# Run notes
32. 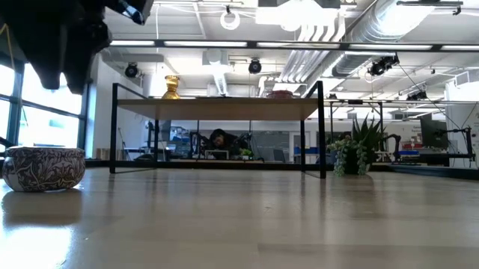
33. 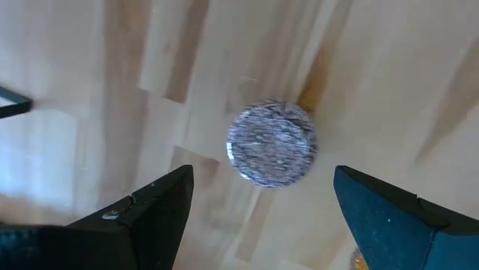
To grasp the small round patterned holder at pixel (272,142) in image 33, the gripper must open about 2.5 in.
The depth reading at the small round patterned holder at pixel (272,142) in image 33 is 6.5 in.
